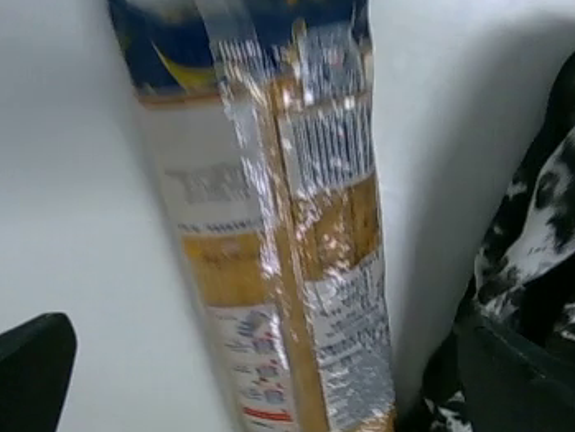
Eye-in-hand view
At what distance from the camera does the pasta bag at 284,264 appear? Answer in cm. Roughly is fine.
Approximately 24 centimetres.
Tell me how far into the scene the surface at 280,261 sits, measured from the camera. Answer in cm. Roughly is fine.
Looks like 24 centimetres.
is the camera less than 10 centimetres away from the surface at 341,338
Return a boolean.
false
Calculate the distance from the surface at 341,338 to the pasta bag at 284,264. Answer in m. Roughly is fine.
roughly 0.05 metres
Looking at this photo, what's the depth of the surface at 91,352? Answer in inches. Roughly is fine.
The camera is 11 inches from the surface at 91,352.
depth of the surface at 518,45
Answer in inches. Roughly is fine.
Around 10 inches.
